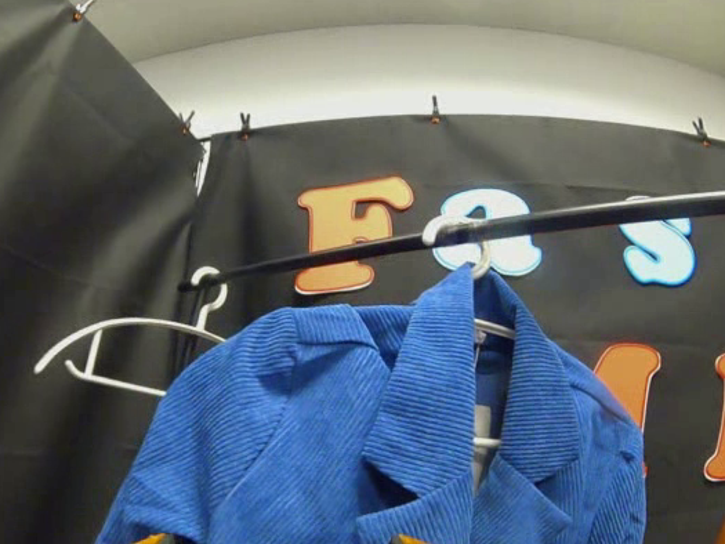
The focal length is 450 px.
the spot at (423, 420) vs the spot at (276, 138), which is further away the spot at (276, 138)
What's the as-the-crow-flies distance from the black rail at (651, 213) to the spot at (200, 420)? 33.8 cm
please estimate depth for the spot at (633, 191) 89.9 cm
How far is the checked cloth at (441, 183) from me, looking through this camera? no checked cloth visible
